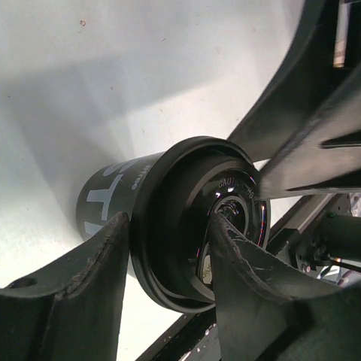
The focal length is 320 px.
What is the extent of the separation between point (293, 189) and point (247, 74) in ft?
0.75

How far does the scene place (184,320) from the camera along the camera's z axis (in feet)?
0.96

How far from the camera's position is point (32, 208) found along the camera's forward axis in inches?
7.69

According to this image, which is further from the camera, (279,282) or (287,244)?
(287,244)

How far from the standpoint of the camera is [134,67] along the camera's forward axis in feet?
0.82

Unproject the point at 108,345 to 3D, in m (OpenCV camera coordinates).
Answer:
(-0.021, 0.048, 0.093)

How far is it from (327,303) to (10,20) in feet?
0.71

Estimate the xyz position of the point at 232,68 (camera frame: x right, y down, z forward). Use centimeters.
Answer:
(5.4, -11.5, 33.5)

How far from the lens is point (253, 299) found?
2.55 inches

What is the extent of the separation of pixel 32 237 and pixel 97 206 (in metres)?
0.05

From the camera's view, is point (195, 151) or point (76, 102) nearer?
point (195, 151)

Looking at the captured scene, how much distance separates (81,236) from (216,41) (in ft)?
0.74

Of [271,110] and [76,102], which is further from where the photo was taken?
[76,102]

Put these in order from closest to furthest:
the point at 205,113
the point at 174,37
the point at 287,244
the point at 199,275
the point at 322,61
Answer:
the point at 199,275
the point at 322,61
the point at 174,37
the point at 205,113
the point at 287,244

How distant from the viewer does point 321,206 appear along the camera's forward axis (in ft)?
1.56

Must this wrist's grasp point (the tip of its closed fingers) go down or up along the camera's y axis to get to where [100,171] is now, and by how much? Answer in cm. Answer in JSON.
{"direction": "up", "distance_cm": 2.5}

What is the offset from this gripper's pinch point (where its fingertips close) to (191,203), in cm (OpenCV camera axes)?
(1.0, -0.8, -1.1)

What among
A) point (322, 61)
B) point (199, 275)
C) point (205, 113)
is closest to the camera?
point (199, 275)

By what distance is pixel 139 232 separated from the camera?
13.6 centimetres

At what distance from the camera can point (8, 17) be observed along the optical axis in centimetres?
18.5

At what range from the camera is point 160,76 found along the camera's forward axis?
26.7 centimetres

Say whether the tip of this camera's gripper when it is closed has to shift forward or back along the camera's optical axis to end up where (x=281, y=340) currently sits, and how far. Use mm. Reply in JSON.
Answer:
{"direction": "back", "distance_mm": 94}

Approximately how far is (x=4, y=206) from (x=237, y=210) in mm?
133

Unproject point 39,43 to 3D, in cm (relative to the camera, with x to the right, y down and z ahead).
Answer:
(-8.8, -8.5, 19.8)

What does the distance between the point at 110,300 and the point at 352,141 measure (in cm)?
12.7

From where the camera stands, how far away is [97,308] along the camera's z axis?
3.08 inches

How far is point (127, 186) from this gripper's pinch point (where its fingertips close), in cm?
3.1
